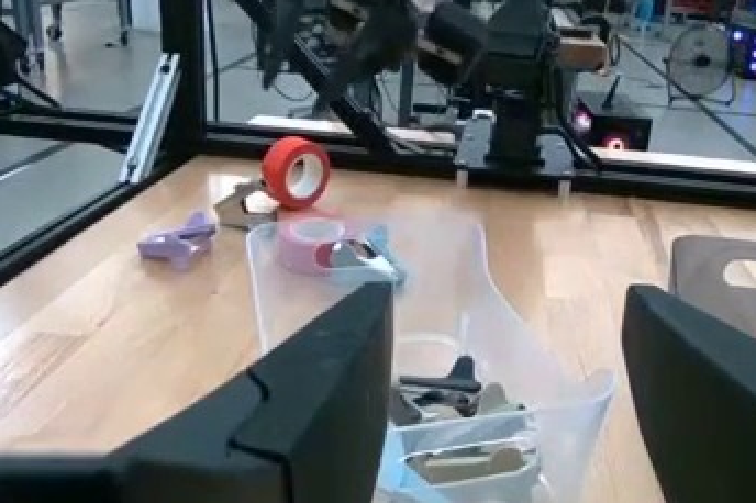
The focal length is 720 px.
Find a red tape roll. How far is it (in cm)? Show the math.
Position in the image: (293, 163)
Edge pixels: (262, 173), (328, 173)
Apparent span = 328 − 262 = 66 px
Physical span ≈ 6.3 cm
Distance from the camera = focal length × physical span ÷ apparent span = 720 × 6.3 ÷ 66 = 68.7 cm
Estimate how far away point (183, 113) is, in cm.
77.5
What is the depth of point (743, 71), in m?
4.695
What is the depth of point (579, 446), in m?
0.284
